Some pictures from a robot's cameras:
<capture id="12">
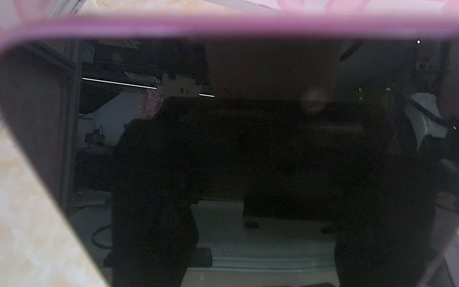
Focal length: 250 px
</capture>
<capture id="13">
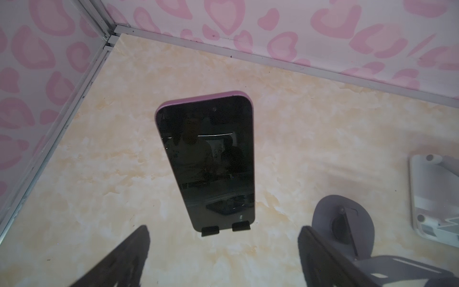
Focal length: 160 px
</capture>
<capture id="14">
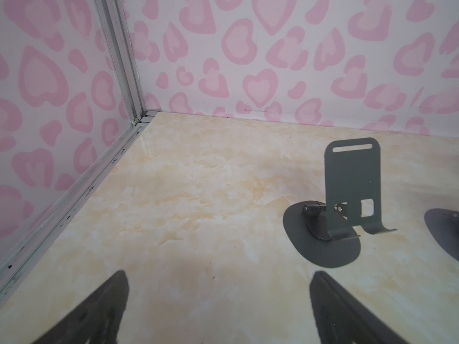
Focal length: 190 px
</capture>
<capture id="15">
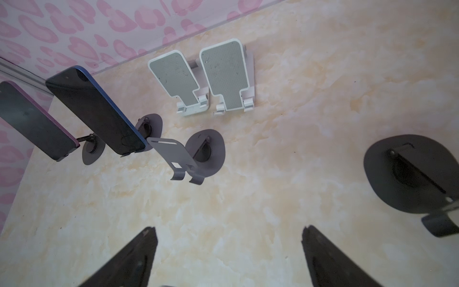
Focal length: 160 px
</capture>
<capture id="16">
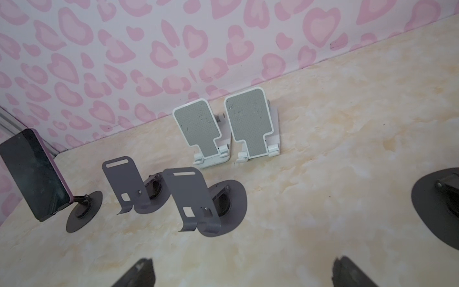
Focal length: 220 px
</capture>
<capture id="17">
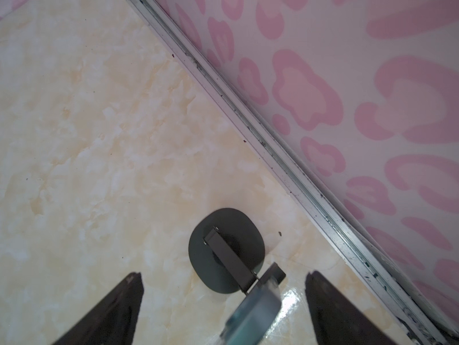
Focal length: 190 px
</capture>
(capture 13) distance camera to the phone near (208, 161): 135 mm
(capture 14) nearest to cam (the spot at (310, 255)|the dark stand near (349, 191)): The dark stand near (349, 191)
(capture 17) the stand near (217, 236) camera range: 200 mm
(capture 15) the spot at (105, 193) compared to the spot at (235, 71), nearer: The spot at (235, 71)
